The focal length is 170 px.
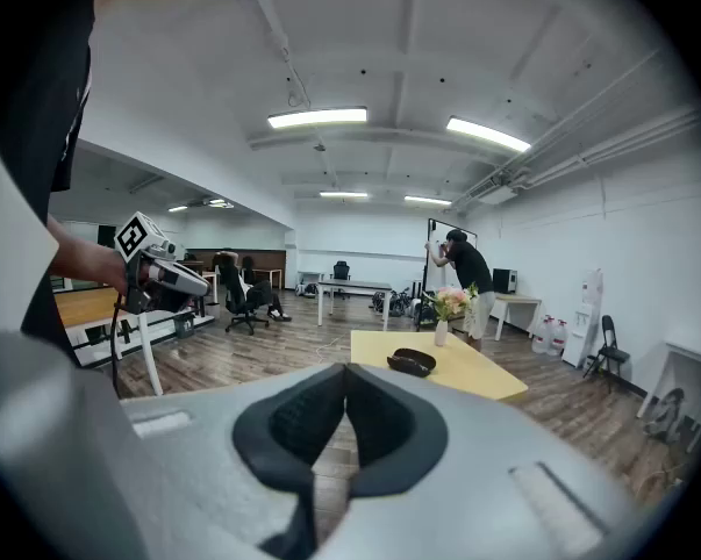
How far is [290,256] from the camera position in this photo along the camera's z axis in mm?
6049

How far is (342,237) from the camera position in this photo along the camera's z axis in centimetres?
590.5

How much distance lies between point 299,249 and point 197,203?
165.69 inches

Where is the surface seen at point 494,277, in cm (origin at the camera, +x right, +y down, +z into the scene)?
(319.2, -5.2, 325.3)

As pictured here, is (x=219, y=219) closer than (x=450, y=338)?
No

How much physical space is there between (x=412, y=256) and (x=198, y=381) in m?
5.926

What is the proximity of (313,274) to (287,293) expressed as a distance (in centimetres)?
110.4

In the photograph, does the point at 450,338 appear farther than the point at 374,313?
No

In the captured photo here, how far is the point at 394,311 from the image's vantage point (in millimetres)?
3860

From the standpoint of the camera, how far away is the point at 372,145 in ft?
10.384

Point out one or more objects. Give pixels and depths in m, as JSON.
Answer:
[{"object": "vase", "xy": [441, 328], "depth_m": 0.812}, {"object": "case", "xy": [412, 363], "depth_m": 0.583}, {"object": "person", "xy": [470, 274], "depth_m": 1.509}]

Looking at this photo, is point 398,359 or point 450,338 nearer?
point 398,359

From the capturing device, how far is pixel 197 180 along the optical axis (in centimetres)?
194.1

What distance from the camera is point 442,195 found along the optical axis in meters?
4.684

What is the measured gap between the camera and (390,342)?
866 millimetres

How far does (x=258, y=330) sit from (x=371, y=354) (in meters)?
2.459

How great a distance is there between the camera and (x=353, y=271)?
19.588 ft

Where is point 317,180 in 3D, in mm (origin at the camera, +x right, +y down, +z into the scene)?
(-915, -2827, 4503)
